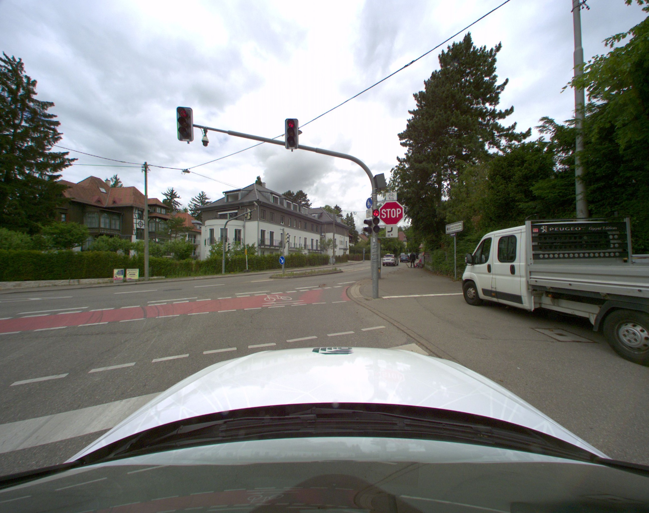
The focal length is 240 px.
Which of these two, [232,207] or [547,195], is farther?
[232,207]

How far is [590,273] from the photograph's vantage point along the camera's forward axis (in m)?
3.84

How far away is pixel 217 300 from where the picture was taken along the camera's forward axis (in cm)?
842

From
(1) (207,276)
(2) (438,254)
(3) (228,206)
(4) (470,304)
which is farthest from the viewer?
(3) (228,206)

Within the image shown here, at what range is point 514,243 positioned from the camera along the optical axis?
543cm

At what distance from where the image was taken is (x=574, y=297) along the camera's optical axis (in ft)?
14.7

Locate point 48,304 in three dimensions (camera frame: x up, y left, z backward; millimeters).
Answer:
(-1763, 10049, -8706)

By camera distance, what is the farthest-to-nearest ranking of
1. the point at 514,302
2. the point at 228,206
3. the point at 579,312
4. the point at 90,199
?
the point at 90,199
the point at 228,206
the point at 514,302
the point at 579,312

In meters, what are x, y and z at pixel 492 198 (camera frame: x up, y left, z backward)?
(2.23, -6.56, -9.75)

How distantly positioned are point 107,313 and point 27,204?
112 feet

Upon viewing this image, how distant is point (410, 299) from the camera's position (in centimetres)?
834

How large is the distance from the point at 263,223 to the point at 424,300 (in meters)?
32.3

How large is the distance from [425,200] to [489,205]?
918 centimetres

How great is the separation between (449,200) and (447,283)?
4983 millimetres

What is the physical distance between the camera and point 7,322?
6.08 m

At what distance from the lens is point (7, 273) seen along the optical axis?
17.5 m

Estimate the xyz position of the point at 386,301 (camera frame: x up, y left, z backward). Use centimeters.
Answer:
(-153, -193, -809)

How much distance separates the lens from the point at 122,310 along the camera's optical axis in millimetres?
7221

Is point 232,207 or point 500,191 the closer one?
point 500,191

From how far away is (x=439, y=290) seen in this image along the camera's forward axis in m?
10.2

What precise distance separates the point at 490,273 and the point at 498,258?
1.64ft

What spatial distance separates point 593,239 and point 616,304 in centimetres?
228

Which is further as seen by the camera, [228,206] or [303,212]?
[303,212]
